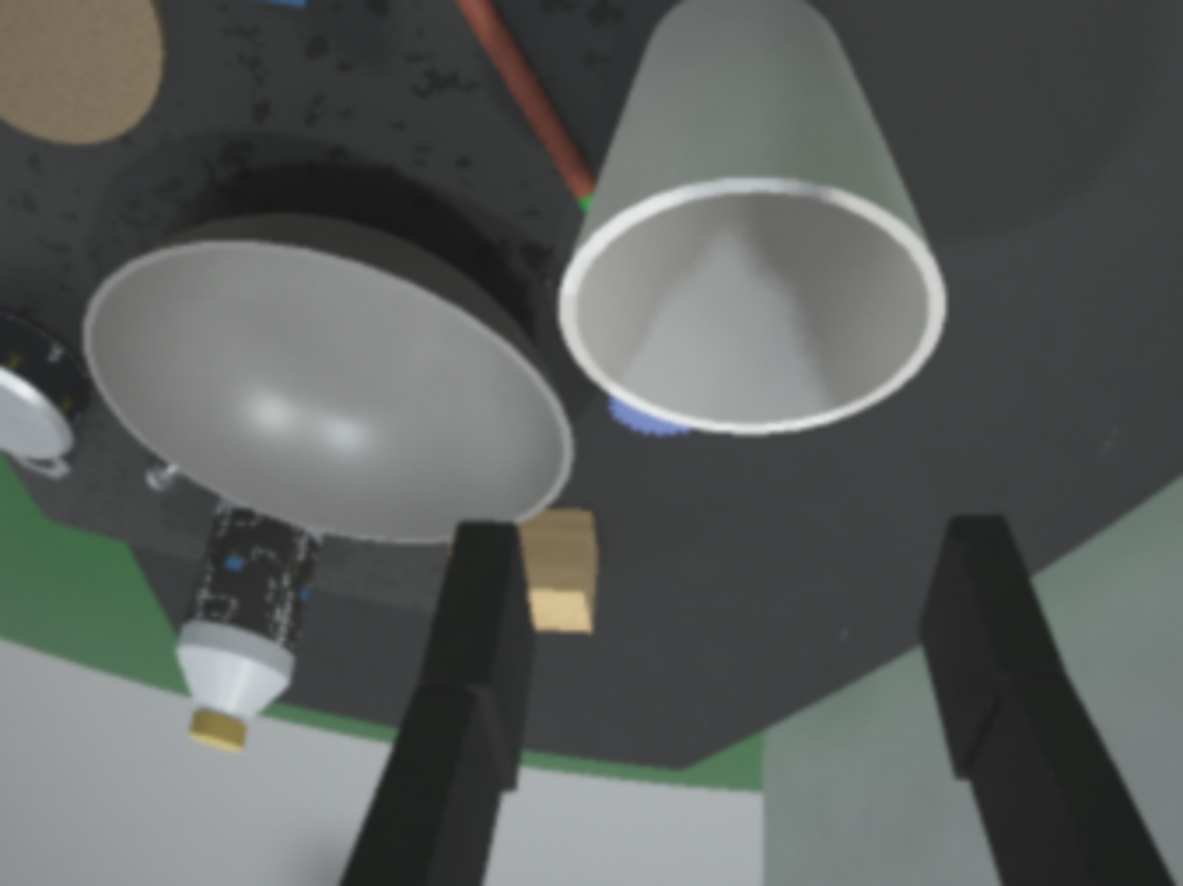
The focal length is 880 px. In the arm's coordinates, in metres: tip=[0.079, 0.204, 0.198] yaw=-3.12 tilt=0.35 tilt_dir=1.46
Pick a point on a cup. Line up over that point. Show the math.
Cup: pixel (750, 264)
Spot straight below the gripper: (729, 46)
Error right in the image ≈ 0.006 m
Error up in the image ≈ -0.039 m
Image right, in the arm's axes = (cos(yaw), sin(yaw)) = (cos(-3.12), sin(-3.12)) = (-1.000, -0.022)
Image up, in the arm's axes = (-sin(yaw), cos(yaw)) = (0.022, -1.000)
Move = error right × image right + error up × image up = 0.006 × (-1.000, -0.022) + (-0.039) × (0.022, -1.000) = (-0.007, 0.039) m
New position = tip + move = (0.079, 0.204) + (-0.007, 0.039) = (0.072, 0.243) m
Length of the move = √((-0.007)² + 0.039²) = 0.040 m
Lined up already (within 0.02 m)? 0.040 ≥ 0.02, so no
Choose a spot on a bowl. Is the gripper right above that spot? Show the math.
Bowl: pixel (330, 379)
Spot straight below the gripper: (729, 46)
Error right in the image ≈ -0.158 m
Error up in the image ≈ -0.155 m
Image right, in the arm's axes = (cos(yaw), sin(yaw)) = (cos(-3.12), sin(-3.12)) = (-1.000, -0.022)
Image up, in the arm's axes = (-sin(yaw), cos(yaw)) = (0.022, -1.000)
Move = error right × image right + error up × image up = -0.158 × (-1.000, -0.022) + (-0.155) × (0.022, -1.000) = (0.155, 0.158) m
New position = tip + move = (0.079, 0.204) + (0.155, 0.158) = (0.234, 0.362) m
Length of the move = √(0.155² + 0.158²) = 0.221 m
Lined up (within 0.02 m)? 0.221 ≥ 0.02, so no
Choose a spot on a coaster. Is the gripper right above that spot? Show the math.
Coaster: pixel (47, 19)
Spot straight below the gripper: (729, 46)
Error right in the image ≈ -0.204 m
Error up in the image ≈ 0.026 m
Image right, in the arm's axes = (cos(yaw), sin(yaw)) = (cos(-3.12), sin(-3.12)) = (-1.000, -0.022)
Image up, in the arm's axes = (-sin(yaw), cos(yaw)) = (0.022, -1.000)
Move = error right × image right + error up × image up = -0.204 × (-1.000, -0.022) + 0.026 × (0.022, -1.000) = (0.205, -0.022) m
New position = tip + move = (0.079, 0.204) + (0.205, -0.022) = (0.284, 0.182) m
Length of the move = √(0.205² + (-0.022)²) = 0.206 m
Lined up (within 0.02 m)? 0.206 ≥ 0.02, so no
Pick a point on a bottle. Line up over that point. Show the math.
Bottle: pixel (243, 618)
Spot straight below the gripper: (729, 46)
Error right in the image ≈ -0.229 m
Error up in the image ≈ -0.263 m
Image right, in the arm's axes = (cos(yaw), sin(yaw)) = (cos(-3.12), sin(-3.12)) = (-1.000, -0.022)
Image up, in the arm's axes = (-sin(yaw), cos(yaw)) = (0.022, -1.000)
Move = error right × image right + error up × image up = -0.229 × (-1.000, -0.022) + (-0.263) × (0.022, -1.000) = (0.223, 0.268) m
New position = tip + move = (0.079, 0.204) + (0.223, 0.268) = (0.302, 0.472) m
Length of the move = √(0.223² + 0.268²) = 0.349 m
Lined up already (within 0.02 m)? 0.349 ≥ 0.02, so no
